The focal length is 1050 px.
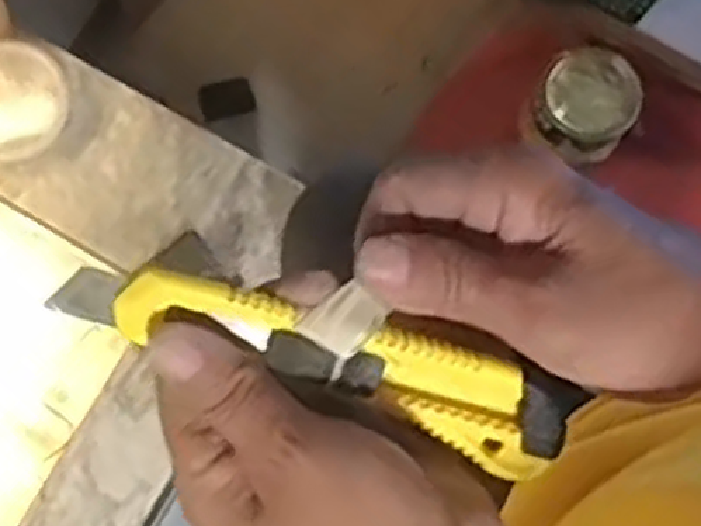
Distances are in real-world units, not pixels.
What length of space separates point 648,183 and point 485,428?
179.7 centimetres

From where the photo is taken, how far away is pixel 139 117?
3.311ft

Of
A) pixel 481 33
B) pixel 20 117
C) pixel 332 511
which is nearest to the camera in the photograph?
pixel 332 511

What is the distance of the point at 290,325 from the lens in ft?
1.061

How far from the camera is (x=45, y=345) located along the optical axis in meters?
1.255

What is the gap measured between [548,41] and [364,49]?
41.2cm

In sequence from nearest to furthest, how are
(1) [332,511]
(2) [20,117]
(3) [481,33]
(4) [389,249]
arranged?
(1) [332,511] < (4) [389,249] < (2) [20,117] < (3) [481,33]

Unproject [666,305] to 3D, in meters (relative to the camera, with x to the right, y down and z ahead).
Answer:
(0.091, 0.012, 0.319)

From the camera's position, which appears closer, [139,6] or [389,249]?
[389,249]

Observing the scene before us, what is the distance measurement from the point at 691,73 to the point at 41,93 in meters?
1.362

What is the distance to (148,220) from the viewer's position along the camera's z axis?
38.43 inches

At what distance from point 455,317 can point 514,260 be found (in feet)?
0.089

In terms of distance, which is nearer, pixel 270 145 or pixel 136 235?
pixel 136 235

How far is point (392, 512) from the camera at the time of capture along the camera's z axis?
0.982ft

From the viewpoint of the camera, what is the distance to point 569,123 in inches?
71.48

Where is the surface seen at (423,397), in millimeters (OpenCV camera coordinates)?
(23, 42, 340)

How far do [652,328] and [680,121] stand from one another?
1788mm

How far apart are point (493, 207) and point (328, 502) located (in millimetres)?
104

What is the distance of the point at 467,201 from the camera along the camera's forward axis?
0.336 metres

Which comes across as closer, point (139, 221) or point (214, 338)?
point (214, 338)

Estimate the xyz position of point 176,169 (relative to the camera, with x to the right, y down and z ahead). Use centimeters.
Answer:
(-16.9, -9.0, 100.3)

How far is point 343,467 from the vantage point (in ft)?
0.991

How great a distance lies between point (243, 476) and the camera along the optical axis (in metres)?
0.314
